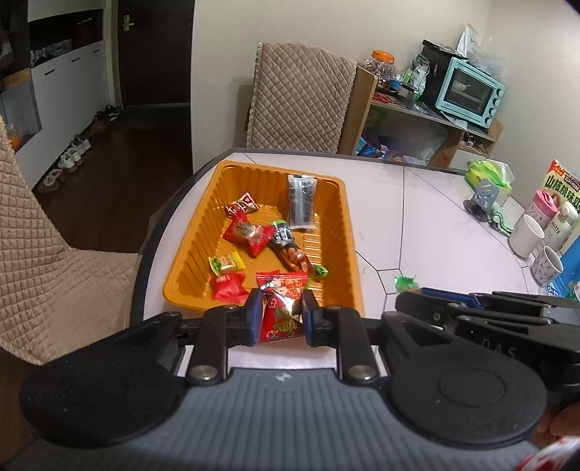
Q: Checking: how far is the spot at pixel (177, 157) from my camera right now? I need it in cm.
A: around 187.3 centimetres
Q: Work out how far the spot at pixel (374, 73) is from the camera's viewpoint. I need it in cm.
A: around 106.0 centimetres
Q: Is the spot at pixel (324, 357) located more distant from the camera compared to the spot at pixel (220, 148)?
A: nope
